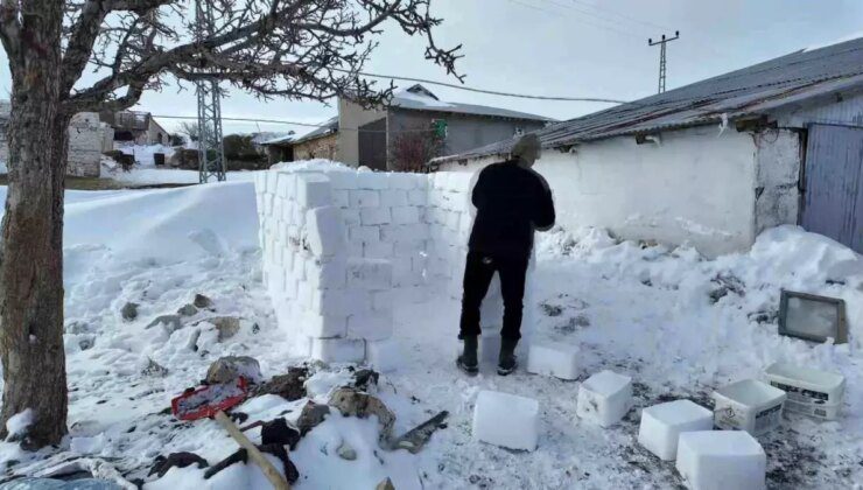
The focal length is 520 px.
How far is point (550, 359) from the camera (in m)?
3.578
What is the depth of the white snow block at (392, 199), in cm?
532.4
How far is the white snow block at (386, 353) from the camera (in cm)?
369.7
